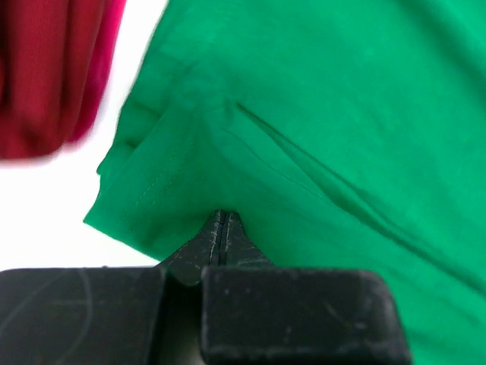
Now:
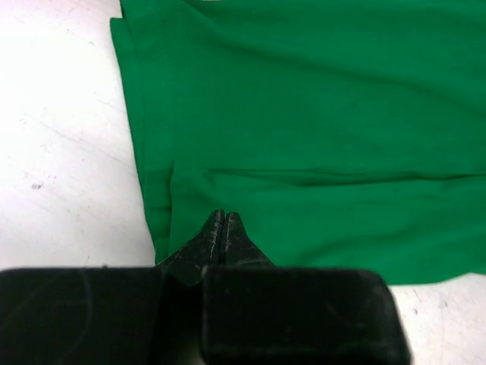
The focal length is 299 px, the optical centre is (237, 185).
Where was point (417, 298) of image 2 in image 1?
out of view
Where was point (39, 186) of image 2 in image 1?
out of view
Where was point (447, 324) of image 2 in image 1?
out of view
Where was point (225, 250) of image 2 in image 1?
on the gripper
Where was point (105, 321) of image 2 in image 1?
on the gripper
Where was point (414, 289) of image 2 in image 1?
out of view
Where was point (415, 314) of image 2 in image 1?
out of view
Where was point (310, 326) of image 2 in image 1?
on the gripper
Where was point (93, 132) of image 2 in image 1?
out of view
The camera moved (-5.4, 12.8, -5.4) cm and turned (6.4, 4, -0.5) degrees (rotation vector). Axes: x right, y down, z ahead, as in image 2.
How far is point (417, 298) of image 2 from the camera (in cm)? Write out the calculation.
Same point in image 1: out of view, so can't triangulate
Depth by eye ≈ 20.9 cm
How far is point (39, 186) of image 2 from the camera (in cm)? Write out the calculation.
Same point in image 1: out of view, so can't triangulate
Depth by eye ≈ 21.6 cm
